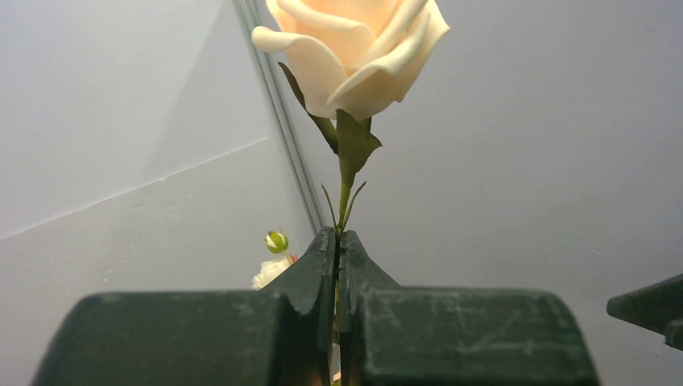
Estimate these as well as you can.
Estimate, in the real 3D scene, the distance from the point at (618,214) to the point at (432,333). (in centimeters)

I get 59.8 cm.

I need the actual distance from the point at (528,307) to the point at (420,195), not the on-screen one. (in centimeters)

They're about 66.6 cm apart.

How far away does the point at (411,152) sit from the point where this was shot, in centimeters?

That's 66.2 cm.

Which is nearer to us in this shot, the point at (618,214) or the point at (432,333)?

The point at (432,333), by the look of it.

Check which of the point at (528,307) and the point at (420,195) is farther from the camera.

The point at (420,195).

